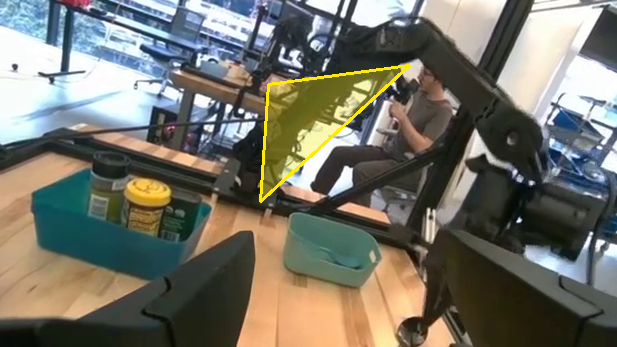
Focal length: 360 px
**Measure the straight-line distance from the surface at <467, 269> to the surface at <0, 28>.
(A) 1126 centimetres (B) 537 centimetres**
B

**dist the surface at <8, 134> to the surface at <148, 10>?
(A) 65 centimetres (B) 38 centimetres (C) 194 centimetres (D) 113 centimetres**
C

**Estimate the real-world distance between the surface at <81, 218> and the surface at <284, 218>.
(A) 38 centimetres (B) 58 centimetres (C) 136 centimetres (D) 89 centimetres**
A

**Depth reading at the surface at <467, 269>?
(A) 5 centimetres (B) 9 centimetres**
B

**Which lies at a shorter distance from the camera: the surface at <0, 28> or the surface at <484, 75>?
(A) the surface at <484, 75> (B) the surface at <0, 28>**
A

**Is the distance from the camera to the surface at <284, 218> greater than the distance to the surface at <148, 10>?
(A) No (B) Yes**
A

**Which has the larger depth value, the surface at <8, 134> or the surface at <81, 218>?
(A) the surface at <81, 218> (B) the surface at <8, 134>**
B

